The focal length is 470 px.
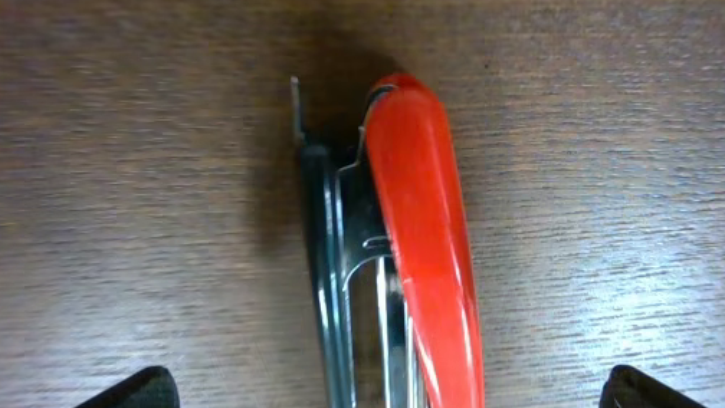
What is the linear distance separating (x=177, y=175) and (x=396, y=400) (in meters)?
0.073

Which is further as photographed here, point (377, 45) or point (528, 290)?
point (528, 290)

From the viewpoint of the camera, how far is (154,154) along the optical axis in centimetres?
10.7

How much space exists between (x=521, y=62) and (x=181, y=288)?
0.097 metres

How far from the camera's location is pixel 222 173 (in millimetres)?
109

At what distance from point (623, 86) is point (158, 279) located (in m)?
0.119

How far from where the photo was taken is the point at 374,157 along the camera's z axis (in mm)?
79

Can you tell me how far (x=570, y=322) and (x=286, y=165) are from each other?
8.7cm

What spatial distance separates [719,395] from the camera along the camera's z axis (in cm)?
13.6

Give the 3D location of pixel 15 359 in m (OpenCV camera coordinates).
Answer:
(-0.092, 0.041, 0.127)

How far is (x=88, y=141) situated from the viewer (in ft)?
0.347

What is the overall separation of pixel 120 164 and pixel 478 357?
88mm

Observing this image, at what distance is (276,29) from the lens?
98 mm

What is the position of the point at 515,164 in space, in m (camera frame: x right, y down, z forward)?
(0.036, -0.009, 0.109)

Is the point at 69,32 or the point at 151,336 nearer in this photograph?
the point at 69,32

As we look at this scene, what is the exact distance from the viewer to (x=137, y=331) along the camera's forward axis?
4.88 inches

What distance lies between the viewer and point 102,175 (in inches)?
4.28

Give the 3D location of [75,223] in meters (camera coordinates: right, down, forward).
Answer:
(-0.067, 0.005, 0.113)

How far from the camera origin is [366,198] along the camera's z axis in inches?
3.43

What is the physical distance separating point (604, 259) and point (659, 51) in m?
0.052

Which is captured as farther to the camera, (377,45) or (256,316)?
(256,316)
